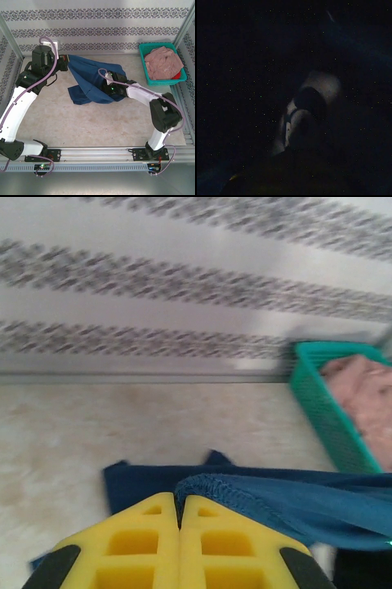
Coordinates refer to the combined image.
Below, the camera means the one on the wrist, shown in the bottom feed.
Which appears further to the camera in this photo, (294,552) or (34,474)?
(34,474)

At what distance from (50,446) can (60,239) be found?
30.3 centimetres

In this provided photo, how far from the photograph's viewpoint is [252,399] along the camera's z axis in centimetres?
71.2

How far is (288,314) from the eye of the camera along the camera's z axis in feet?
2.173

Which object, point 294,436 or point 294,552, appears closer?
point 294,552

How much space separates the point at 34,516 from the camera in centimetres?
42.4

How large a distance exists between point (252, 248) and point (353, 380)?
14.68 inches

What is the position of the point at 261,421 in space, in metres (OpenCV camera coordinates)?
(0.135, 0.059, 0.678)

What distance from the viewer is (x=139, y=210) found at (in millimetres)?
419

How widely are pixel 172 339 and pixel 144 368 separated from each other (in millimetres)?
89

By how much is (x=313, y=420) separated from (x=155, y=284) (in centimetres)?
43.8

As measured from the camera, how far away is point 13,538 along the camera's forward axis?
0.399 m

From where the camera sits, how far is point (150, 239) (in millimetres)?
455

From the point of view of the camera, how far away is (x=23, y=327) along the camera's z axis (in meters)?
0.503

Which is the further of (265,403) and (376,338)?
(376,338)

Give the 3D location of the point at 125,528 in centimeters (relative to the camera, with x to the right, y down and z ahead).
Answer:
(-1.6, 3.0, 7.1)

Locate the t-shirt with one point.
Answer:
(330, 503)

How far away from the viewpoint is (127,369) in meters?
0.647
